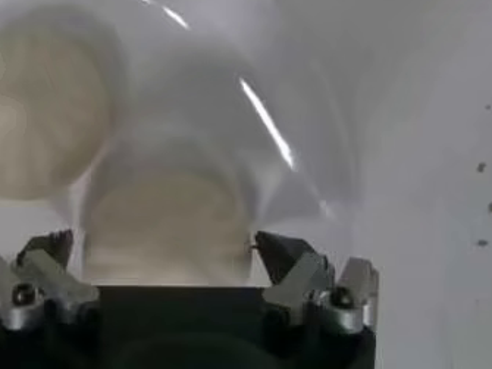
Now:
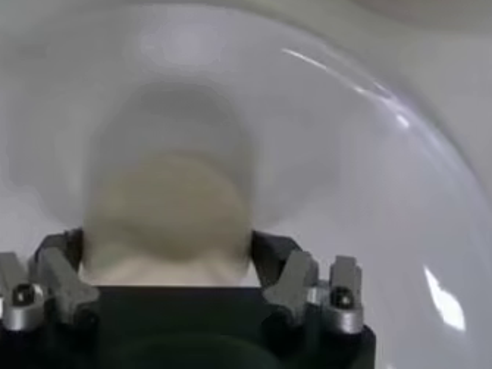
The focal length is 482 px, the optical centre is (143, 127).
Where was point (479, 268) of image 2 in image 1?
[326, 184]
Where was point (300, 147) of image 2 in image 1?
[179, 50]
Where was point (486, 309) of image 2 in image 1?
[325, 222]
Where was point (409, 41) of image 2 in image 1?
out of view
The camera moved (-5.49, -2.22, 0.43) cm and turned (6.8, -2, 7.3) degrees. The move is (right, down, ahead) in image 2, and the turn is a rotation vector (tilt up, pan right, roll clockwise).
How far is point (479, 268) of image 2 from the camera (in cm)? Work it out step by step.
Match in image 1: (326, 184)
Lens distortion: small
Corrected for the turn = (326, 184) rotated by (-6.8, 2, -7.3) degrees = (359, 218)
Shift in x = 359 − 479 = -120 px
Pixels from centre = 359 − 143 = 216 px
Depth = (focal length × move right − pixels from centre × move ahead) / shift = (482 × (-5.49) − 216 × 0.43) / (-120) = (-2646.18 − 92.88) / (-120) = -2739.06 / (-120) = 22.8 cm
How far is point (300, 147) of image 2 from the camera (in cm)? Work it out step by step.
Match in image 1: (179, 50)
Lens distortion: small
Corrected for the turn = (179, 50) rotated by (-6.8, 2, -7.3) degrees = (189, 103)
Shift in x = 189 − 300 = -111 px
Pixels from centre = 189 − 143 = 46 px
Depth = (focal length × move right − pixels from centre × move ahead) / shift = (482 × (-5.49) − 46 × 0.43) / (-111) = (-2646.18 − 19.78) / (-111) = -2665.96 / (-111) = 24.0 cm
